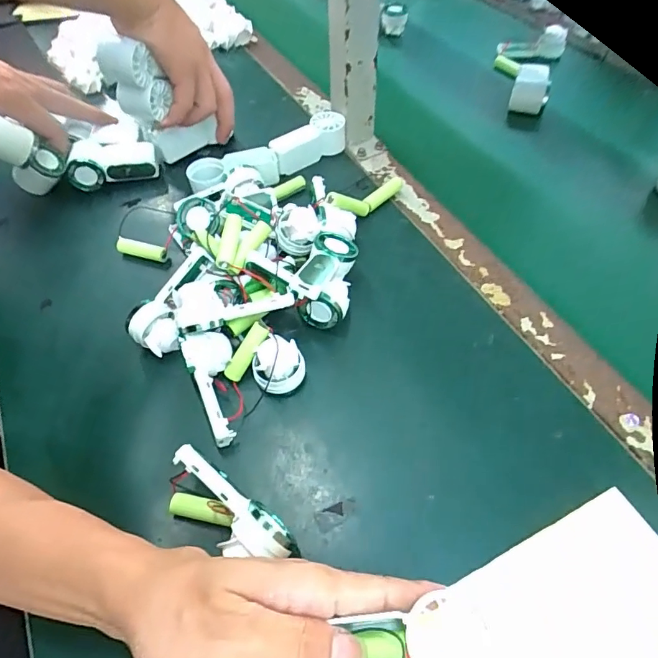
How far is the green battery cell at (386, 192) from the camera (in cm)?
48.8
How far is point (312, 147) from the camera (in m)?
0.517
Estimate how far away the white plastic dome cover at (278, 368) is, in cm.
36.9
